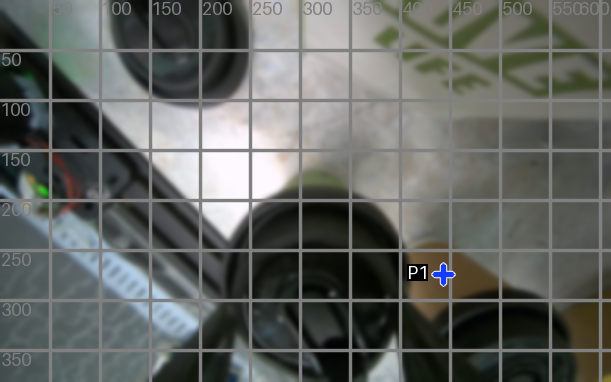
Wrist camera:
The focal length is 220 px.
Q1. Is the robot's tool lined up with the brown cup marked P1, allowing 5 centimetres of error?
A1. No

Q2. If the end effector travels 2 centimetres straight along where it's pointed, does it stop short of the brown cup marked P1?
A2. Yes

